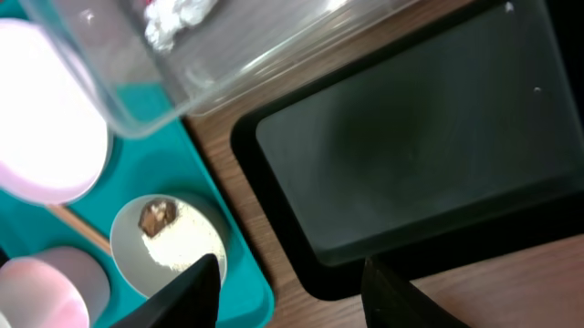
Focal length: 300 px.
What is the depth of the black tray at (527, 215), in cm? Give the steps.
True size ≈ 19.3 cm
Edge pixels: (395, 43), (457, 266)
Size in pixels = √((457 - 395)² + (266 - 43)²) = 231 px
Distance = focal length × true size / size in pixels = 300 × 19.3 / 231 = 25.1 cm
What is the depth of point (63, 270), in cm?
31.6
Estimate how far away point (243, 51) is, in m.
0.261
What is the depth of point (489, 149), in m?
0.247
